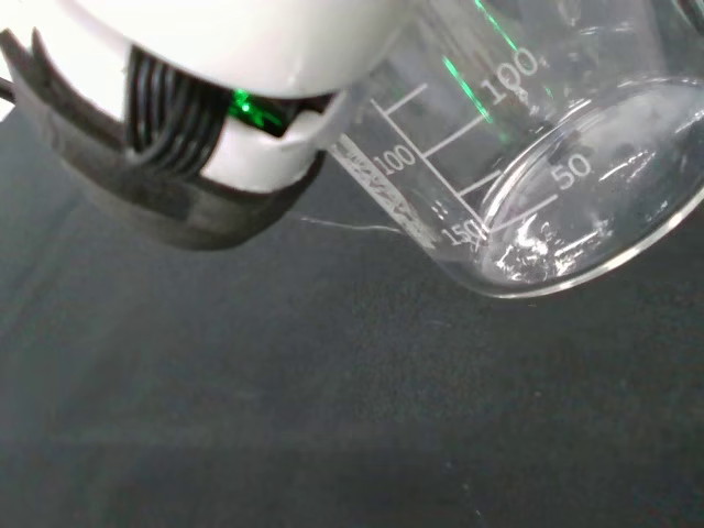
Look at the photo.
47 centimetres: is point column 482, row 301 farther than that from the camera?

No

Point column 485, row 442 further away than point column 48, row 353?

No

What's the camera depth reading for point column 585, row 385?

18.4 centimetres

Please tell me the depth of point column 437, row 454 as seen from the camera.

19.4 centimetres

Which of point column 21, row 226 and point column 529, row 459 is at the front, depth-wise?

Point column 529, row 459

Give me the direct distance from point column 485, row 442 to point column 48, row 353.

24.5 centimetres

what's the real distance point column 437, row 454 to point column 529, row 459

2.7 centimetres

